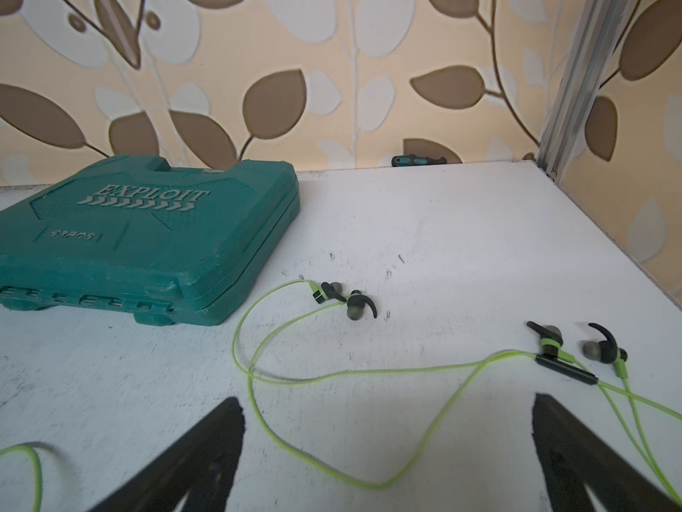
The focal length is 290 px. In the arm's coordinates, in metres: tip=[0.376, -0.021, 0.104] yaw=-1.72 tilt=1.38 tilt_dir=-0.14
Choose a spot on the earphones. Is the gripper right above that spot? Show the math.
Earphones: pixel (355, 310)
Going straight down, the gripper lands at: (389, 503)
Error right in the image ≈ -0.028 m
Error up in the image ≈ 0.117 m
Image right, in the arm's axes = (cos(yaw), sin(yaw)) = (cos(-1.72), sin(-1.72)) = (-0.149, -0.989)
Image up, in the arm's axes = (-sin(yaw), cos(yaw)) = (0.989, -0.149)
Move = error right * image right + error up * image up = -0.028 * (-0.149, -0.989) + 0.117 * (0.989, -0.149) = (0.120, 0.010) m
Target = tip + move = (0.376, -0.021) + (0.120, 0.010) = (0.496, -0.011) m
Distance to move = sqrt(0.120^2 + 0.010^2) = 0.120 m
Lined up (within 0.02 m)? 0.120 >= 0.02, so no
